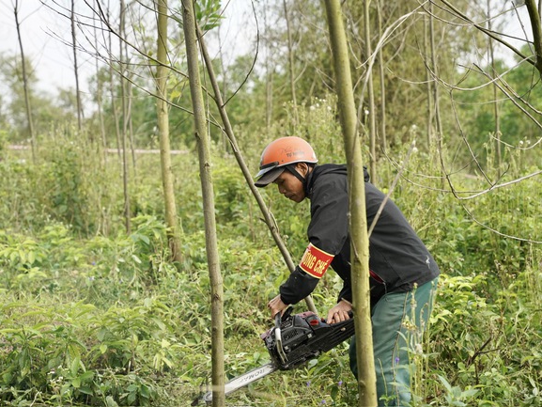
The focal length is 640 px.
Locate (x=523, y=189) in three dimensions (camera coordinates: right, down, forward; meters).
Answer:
(2.33, -0.13, 5.84)

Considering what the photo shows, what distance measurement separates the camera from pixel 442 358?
4.30m

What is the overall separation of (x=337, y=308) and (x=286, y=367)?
0.46 m

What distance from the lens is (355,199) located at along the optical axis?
209 centimetres

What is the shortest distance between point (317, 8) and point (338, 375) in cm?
1034

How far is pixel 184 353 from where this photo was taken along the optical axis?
4.53m

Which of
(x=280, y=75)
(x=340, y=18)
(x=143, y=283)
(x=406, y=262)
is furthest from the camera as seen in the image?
(x=280, y=75)

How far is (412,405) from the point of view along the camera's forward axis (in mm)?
3116

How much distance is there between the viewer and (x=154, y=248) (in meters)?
6.54

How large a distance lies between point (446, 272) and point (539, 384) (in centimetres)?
202

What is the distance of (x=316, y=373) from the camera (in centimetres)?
400

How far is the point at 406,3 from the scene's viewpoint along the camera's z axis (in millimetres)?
11932

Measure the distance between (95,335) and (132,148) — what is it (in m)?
5.55

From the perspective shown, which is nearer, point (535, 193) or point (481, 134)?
point (535, 193)

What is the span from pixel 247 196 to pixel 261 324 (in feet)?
7.28

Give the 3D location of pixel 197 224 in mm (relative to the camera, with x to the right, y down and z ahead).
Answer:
(-900, 254, 7809)

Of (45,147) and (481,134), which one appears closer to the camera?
(45,147)

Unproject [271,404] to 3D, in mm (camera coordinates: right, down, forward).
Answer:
(6, 1284, 4059)

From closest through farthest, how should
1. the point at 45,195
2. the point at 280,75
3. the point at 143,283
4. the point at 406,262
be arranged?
the point at 406,262, the point at 143,283, the point at 45,195, the point at 280,75

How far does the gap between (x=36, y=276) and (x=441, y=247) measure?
369cm

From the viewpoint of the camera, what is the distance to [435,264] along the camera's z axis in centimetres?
363

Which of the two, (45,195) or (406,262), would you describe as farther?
(45,195)

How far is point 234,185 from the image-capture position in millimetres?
8112
